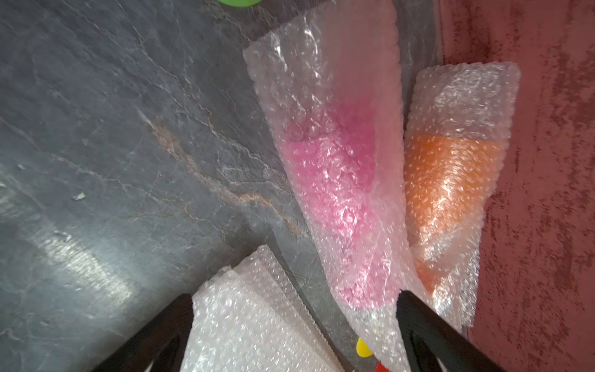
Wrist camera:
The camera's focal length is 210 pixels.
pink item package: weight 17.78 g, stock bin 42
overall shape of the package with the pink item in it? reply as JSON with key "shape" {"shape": "long, narrow, roughly rectangular"}
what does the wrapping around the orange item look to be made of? It looks like clear plastic bubble wrap.
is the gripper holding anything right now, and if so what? nothing, as far as visible
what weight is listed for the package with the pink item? 17.78 g
In this picture, how far from the camera is the spot at (448,181) (millimetres)? That's 204 millimeters.
Could you work out the distance between the spot at (448,181) and the spot at (334,193) (millimetres)? The distance is about 138 millimeters.
